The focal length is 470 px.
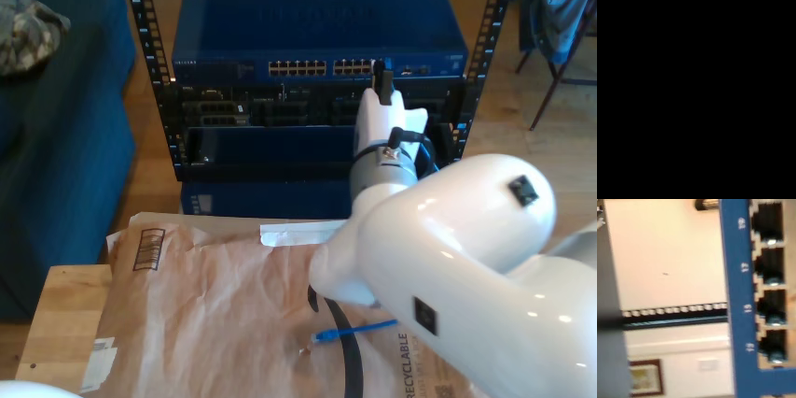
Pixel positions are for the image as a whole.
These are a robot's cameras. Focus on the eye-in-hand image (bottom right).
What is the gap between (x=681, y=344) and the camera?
216.4 centimetres

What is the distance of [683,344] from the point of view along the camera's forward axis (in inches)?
85.19

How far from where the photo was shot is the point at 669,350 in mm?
2175

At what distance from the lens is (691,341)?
2156mm
